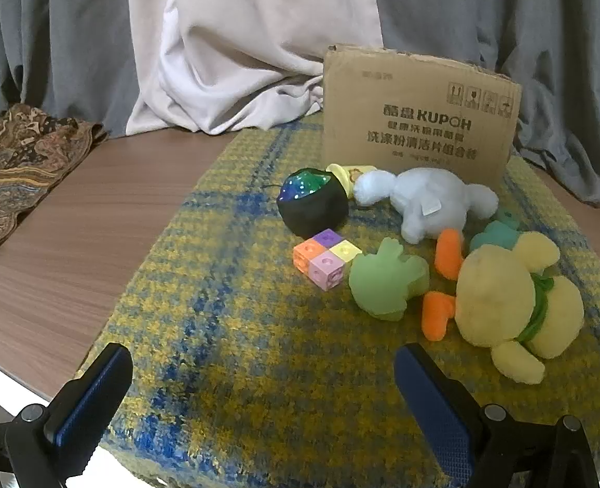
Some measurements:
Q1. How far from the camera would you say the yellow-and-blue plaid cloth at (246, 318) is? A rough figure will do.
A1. 22 cm

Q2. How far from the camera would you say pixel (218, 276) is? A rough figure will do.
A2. 25 cm

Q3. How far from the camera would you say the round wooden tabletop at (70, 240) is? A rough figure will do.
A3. 30 cm

